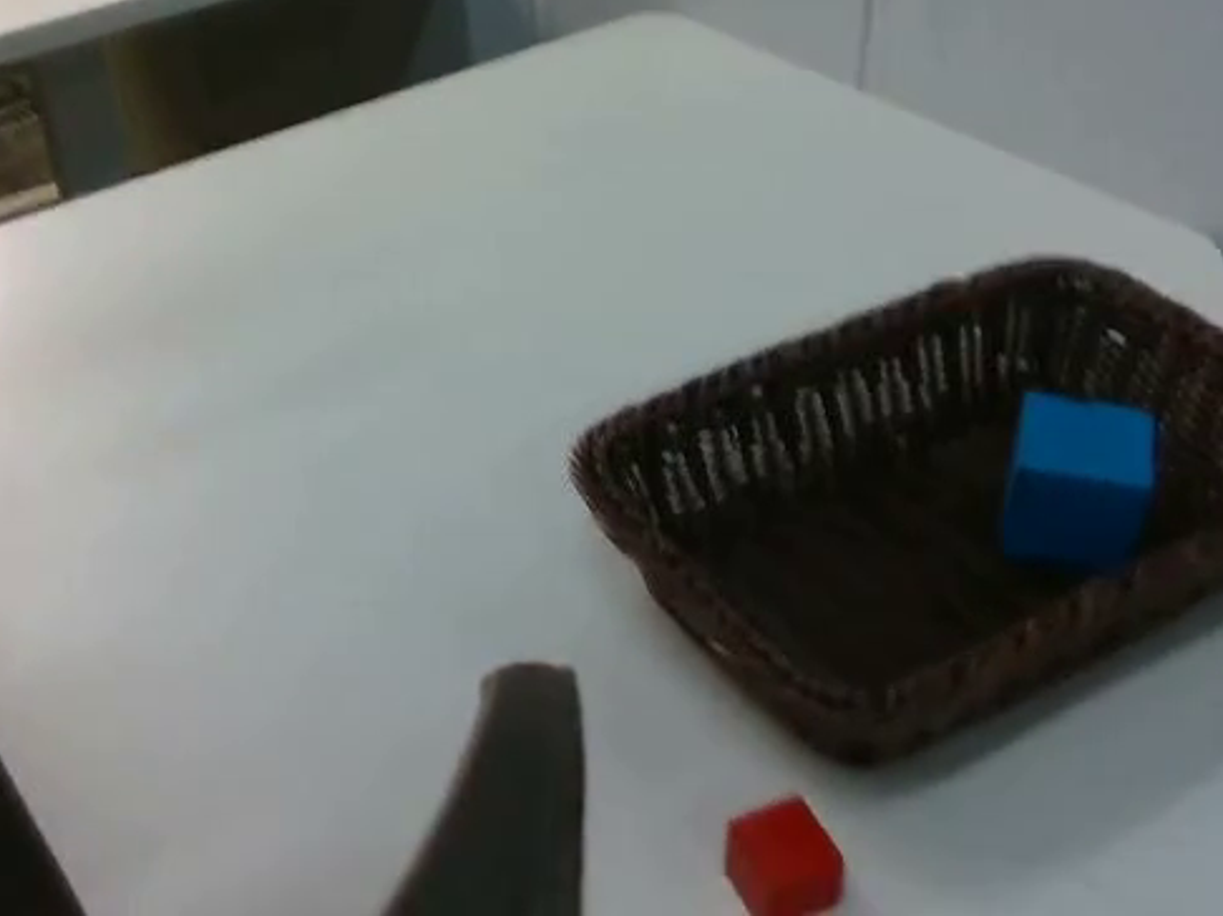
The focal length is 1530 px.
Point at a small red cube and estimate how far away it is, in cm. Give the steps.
Position in the image: (786, 856)
Opposite edges: (725, 855), (841, 855)
Apparent size = 841 - 725 = 116 px
True size ≈ 3.8 cm
Depth = focal length × true size / apparent size = 1530 × 3.8 / 116 = 50.1 cm
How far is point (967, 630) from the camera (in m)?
0.614
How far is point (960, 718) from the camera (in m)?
0.558
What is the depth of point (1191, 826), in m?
0.545
